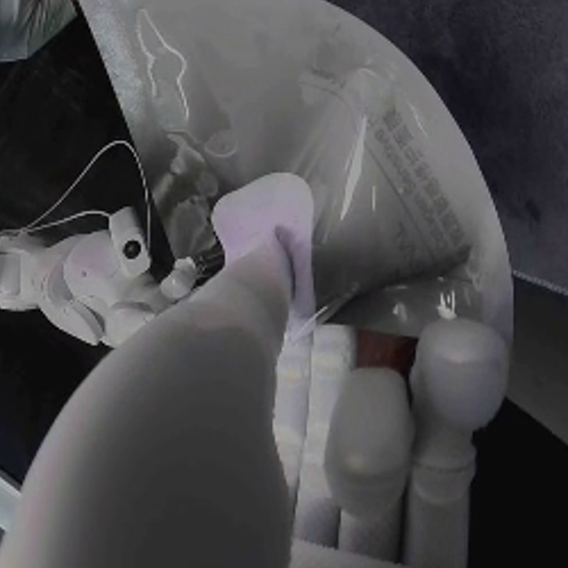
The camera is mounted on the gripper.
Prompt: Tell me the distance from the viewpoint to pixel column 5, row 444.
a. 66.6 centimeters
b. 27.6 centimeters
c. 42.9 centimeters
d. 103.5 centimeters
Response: d

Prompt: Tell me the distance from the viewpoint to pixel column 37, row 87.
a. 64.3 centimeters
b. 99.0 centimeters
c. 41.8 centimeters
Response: b

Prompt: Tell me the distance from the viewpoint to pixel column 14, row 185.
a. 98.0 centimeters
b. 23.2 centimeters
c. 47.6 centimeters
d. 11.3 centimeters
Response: a

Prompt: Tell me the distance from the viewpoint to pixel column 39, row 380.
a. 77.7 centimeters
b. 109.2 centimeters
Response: b

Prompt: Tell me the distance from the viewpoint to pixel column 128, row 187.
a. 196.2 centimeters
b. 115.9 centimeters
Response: b

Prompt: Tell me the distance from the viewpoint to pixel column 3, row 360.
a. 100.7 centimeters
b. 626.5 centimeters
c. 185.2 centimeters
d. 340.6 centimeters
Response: a

